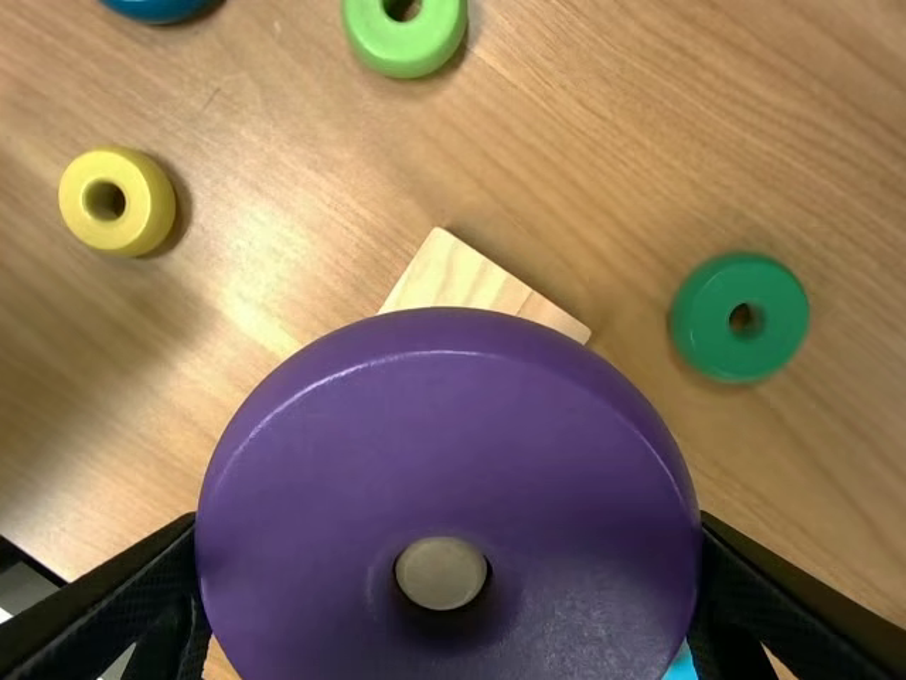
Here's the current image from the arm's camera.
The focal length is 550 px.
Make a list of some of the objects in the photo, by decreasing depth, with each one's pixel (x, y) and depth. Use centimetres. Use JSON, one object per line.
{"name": "yellow ring", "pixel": [119, 201], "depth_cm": 25.6}
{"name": "wooden base", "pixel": [445, 271], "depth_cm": 24.0}
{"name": "dark green ring", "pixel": [777, 305], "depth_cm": 23.6}
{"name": "light green ring", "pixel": [416, 47], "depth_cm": 22.6}

